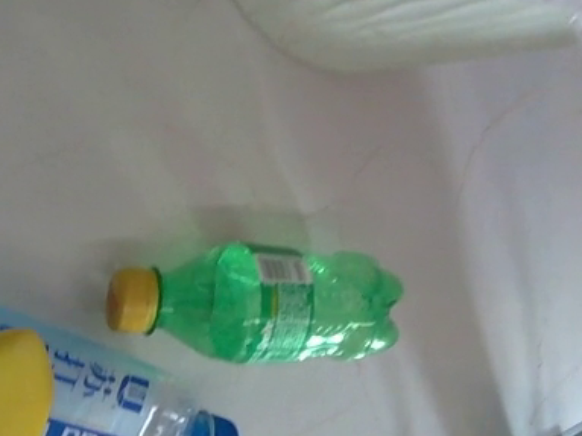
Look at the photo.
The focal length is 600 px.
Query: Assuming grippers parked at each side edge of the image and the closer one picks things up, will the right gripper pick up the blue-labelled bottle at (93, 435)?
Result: No
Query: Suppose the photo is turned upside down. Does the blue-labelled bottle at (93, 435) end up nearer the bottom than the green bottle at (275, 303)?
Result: No
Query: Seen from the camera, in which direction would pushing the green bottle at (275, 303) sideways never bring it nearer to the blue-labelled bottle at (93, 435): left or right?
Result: Right
